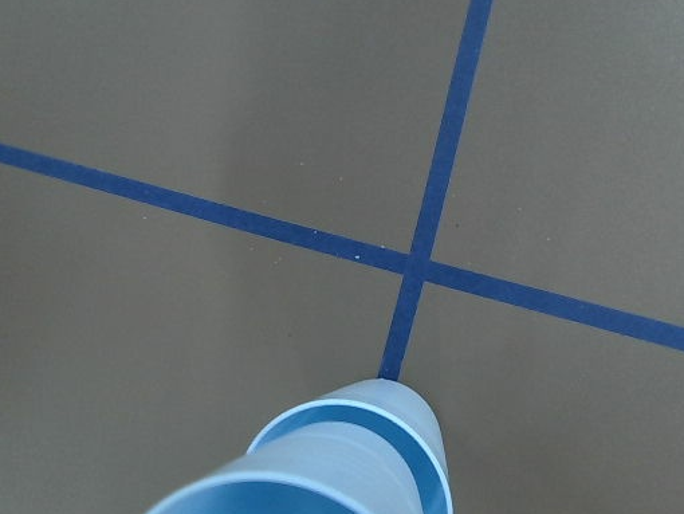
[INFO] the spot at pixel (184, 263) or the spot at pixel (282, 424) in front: the spot at pixel (282, 424)
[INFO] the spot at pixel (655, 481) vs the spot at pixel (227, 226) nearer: the spot at pixel (655, 481)
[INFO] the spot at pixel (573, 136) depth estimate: 0.27 m
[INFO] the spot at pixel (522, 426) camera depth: 0.28 m
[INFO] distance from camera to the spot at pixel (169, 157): 0.32 m
